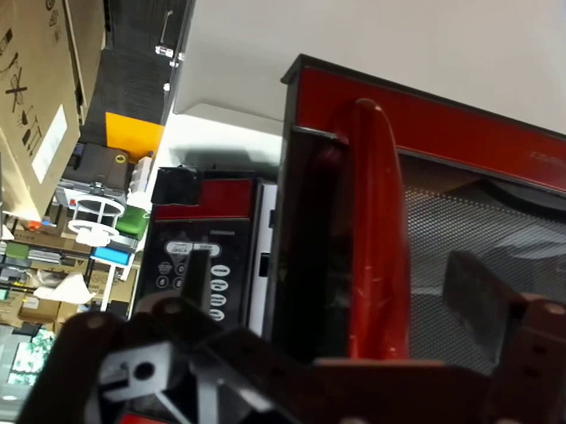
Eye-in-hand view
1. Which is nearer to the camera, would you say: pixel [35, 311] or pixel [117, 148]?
Pixel [117, 148]
